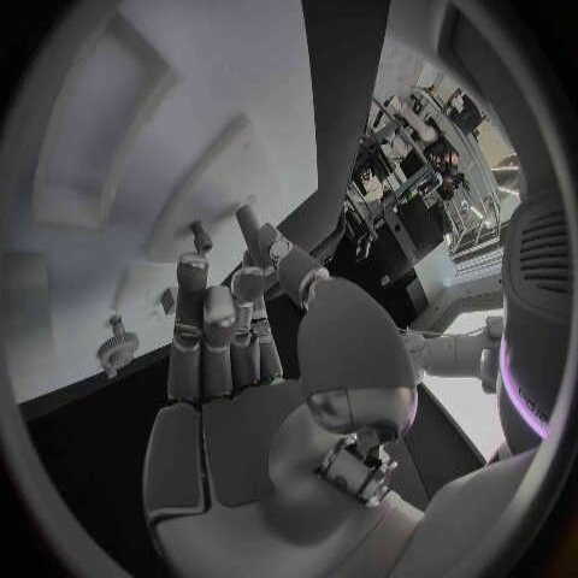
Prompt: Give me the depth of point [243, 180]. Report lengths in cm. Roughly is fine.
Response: It's 12 cm away.

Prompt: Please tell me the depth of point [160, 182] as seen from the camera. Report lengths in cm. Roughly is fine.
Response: About 7 cm from the camera.

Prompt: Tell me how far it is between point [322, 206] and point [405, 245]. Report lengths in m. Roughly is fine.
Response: Around 0.98 m.

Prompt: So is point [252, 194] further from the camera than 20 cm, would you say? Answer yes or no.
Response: no

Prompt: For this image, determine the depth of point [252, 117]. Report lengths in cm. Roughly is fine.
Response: 8 cm from the camera.

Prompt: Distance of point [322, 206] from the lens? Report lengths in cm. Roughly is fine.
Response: Looks like 31 cm.

